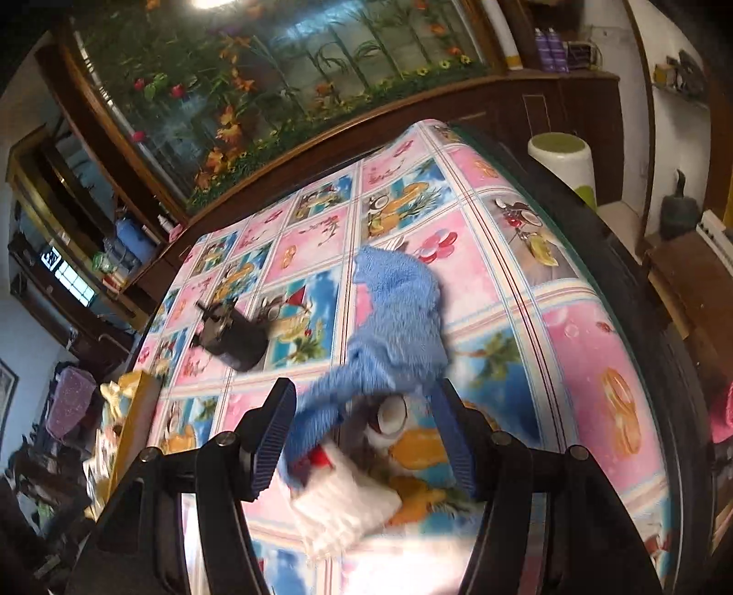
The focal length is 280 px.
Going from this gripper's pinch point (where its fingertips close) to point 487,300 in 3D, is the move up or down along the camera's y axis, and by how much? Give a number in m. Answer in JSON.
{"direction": "up", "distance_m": 0.044}

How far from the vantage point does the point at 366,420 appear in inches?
7.50

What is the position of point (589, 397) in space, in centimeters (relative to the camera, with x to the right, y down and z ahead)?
(12.7, 4.9, 11.5)

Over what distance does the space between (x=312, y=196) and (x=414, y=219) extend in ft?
0.986

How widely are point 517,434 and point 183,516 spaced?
1.034 feet

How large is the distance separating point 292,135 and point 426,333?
1.297 metres

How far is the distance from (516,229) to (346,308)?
0.566 ft

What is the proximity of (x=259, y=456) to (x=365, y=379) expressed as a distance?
0.081 metres

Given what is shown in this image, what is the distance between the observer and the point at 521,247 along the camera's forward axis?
0.192m

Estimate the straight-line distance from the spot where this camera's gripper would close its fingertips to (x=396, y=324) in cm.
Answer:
5.6

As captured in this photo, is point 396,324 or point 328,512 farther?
point 396,324

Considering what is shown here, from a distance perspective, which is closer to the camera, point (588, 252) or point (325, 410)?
point (325, 410)

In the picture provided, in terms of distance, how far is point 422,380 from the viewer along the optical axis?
0.501 ft

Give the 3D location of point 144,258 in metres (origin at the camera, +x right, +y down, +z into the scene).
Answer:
(-1.420, -0.337, 1.415)

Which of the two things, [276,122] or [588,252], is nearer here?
[588,252]

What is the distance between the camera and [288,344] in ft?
0.910

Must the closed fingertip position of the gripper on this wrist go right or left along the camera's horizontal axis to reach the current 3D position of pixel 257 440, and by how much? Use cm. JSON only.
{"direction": "left", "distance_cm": 3.3}

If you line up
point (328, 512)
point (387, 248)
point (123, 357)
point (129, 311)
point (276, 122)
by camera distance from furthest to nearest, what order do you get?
point (123, 357) > point (129, 311) > point (276, 122) > point (387, 248) > point (328, 512)

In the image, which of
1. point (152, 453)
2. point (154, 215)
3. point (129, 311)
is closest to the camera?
point (152, 453)

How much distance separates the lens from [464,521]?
0.117m

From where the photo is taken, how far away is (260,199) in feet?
4.143

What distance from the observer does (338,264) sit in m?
0.325

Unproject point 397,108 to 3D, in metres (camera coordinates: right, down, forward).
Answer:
(0.141, -0.832, 0.943)

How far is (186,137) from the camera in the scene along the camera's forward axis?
3.362 feet

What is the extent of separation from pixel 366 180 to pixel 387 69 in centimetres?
92.5

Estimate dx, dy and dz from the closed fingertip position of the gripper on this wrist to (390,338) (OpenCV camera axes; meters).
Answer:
(0.014, -0.020, 0.033)

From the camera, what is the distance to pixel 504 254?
0.652ft
